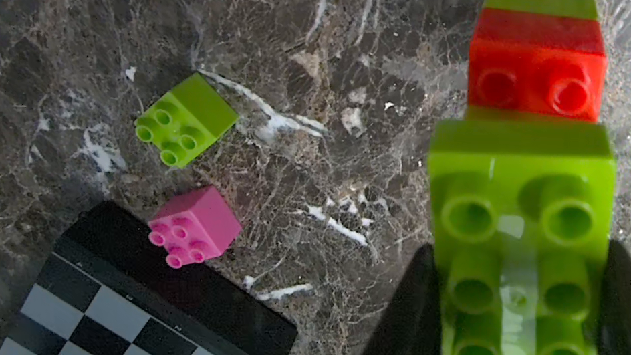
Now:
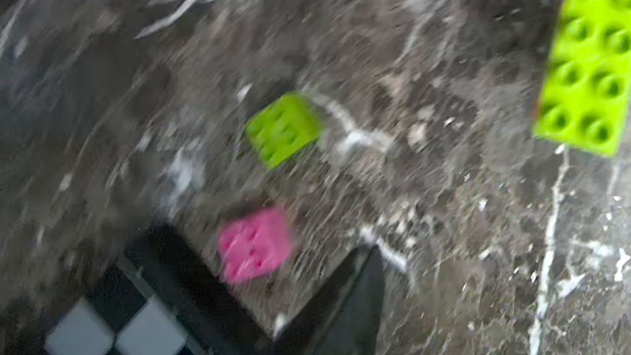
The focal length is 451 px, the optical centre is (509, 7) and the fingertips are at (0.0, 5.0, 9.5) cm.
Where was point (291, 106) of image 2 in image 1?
[181, 106]
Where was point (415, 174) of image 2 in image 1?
[359, 159]
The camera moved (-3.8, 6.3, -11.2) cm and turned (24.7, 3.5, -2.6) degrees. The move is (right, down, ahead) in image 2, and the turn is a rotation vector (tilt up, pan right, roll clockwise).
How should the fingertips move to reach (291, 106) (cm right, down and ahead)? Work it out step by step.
Match in image 1: (181, 106)
Lens distortion: small
Without the rotation = (181, 106) rotated by (-24.7, -3.5, 2.6) degrees = (45, 339)
Shift in x = 45 − 291 = -246 px
Pixels from centre = 45 − 509 = -464 px
Depth = (focal length × move right − pixels from centre × move ahead) / shift = (451 × (-3.8) − (-464) × (-11.2)) / (-246) = (-1713.8 − 5196.8) / (-246) = -6910.6 / (-246) = 28.1 cm
Right of the camera ≈ -13.6 cm
Down from the camera ≈ 5.8 cm
From the fingertips = (right, down, depth) − fingertips = (-13.6, 5.8, 28.1) − (0.0, 5.0, 9.5) = (-13.6, 0.8, 18.6) cm
Between the fingers? no
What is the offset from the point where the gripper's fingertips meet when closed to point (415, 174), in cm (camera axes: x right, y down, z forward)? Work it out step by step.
Match in image 1: (359, 159)
Lens distortion: small
Without the rotation = (359, 159) rotated by (-24.7, -3.5, 2.6) degrees = (262, 430)
Shift in y = 430 − 174 = 256 px
Pixels from centre = 430 − 7 = 423 px
Depth = (focal length × move down − pixels from centre × move ahead) / shift = (451 × 6.3 − 423 × (-11.2)) / 256 = (2841.3 − (-4737.6)) / 256 = 7578.9 / 256 = 29.6 cm
Right of the camera ≈ -6.2 cm
Down from the camera ≈ 10.3 cm
From the fingertips = (right, down, depth) − fingertips = (-6.2, 10.3, 29.6) − (0.0, 5.0, 9.5) = (-6.2, 5.3, 20.1) cm
Between the fingers? no
